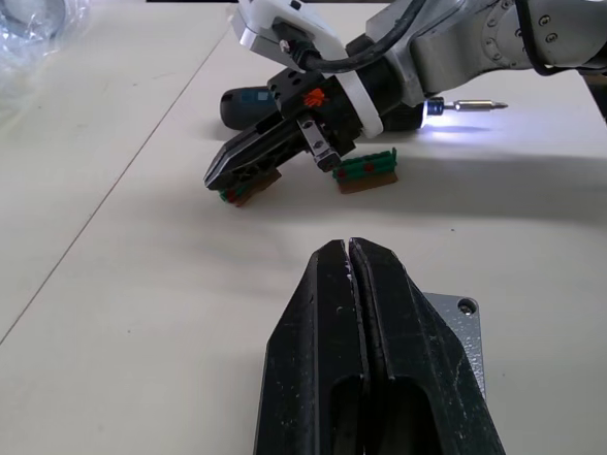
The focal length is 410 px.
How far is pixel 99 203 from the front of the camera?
0.32 m

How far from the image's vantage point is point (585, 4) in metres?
0.20

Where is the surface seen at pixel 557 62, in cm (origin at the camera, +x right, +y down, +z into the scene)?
(14.2, -9.2, 22.0)

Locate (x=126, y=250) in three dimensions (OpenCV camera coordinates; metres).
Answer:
(-0.125, 0.016, 0.287)

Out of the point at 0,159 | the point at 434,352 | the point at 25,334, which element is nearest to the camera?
the point at 434,352

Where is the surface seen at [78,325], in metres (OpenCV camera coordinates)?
(-0.137, 0.060, 0.248)

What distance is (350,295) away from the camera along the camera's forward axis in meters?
0.07

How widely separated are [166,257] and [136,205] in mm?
65

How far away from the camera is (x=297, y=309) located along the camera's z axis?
0.238ft

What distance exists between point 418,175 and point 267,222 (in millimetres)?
121

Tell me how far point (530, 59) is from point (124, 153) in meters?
0.32

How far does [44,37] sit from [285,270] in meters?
0.40

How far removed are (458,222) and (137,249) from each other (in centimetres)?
22.4

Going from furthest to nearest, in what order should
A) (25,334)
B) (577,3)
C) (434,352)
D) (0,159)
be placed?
1. (0,159)
2. (25,334)
3. (577,3)
4. (434,352)

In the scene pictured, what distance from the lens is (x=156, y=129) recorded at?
38.6 cm

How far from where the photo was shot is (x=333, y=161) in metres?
0.25

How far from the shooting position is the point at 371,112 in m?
0.25

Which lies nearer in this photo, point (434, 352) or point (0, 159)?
point (434, 352)

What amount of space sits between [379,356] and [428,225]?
228 mm

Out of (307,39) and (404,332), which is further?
(307,39)

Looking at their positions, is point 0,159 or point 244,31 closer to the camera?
point 244,31

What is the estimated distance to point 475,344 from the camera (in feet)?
0.55

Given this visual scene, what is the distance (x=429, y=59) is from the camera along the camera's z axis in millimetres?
239
